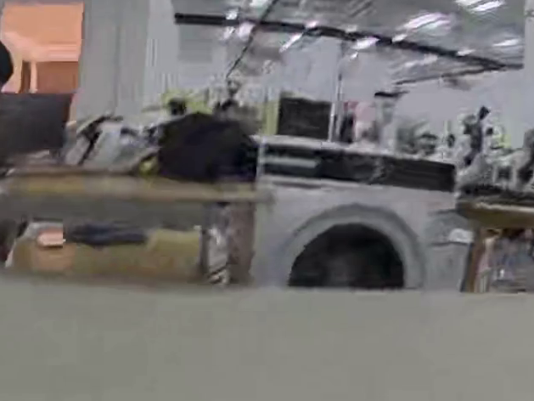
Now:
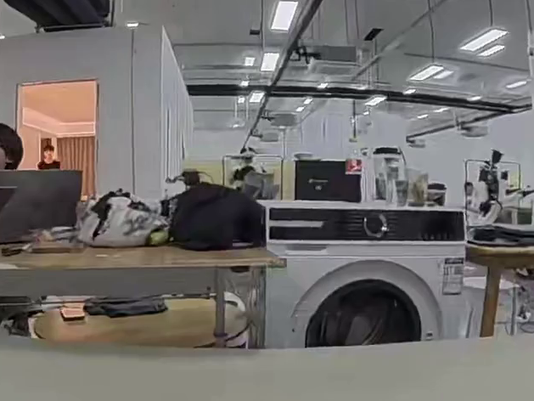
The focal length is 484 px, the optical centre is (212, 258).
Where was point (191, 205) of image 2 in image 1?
[184, 135]
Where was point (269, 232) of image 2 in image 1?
[261, 168]
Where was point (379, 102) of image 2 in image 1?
[368, 45]
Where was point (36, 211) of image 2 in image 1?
[20, 135]
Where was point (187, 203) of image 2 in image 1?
[179, 133]
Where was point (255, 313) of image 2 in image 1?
[235, 249]
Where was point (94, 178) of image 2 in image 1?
[75, 104]
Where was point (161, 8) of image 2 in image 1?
out of view
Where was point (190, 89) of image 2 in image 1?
[177, 18]
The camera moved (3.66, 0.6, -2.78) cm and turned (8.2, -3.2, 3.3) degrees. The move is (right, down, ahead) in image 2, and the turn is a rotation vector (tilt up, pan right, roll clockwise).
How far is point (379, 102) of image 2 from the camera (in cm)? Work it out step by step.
Same point in image 1: (368, 45)
Lens distortion: too large to triangulate
Depth by eye ≈ 769.9 cm
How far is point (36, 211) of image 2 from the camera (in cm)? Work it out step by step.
Same point in image 1: (20, 135)
Lens distortion: too large to triangulate
Depth by eye ≈ 137.6 cm
